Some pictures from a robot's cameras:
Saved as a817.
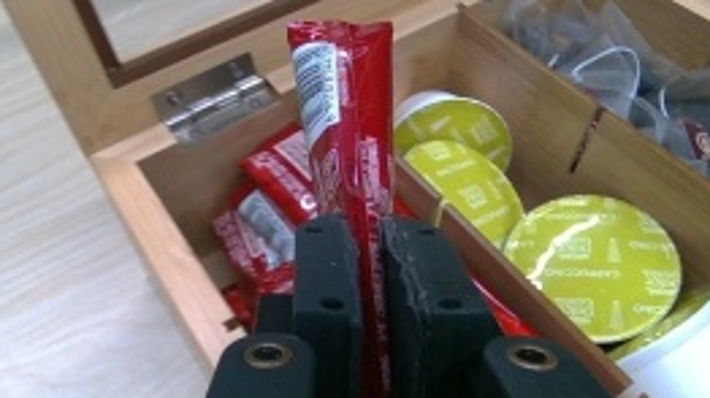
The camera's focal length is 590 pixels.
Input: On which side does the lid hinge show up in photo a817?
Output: Left.
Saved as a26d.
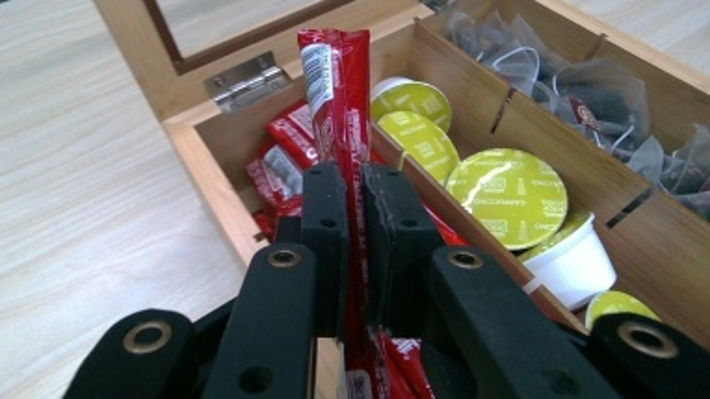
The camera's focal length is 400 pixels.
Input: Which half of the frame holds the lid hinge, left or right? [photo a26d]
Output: Left.
